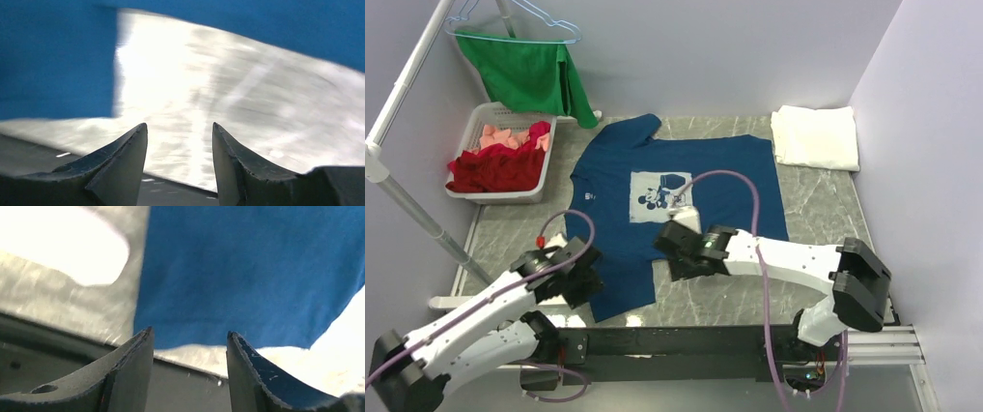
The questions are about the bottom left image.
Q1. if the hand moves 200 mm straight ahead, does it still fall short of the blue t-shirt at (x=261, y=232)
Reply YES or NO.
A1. NO

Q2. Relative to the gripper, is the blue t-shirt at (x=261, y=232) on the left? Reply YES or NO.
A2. NO

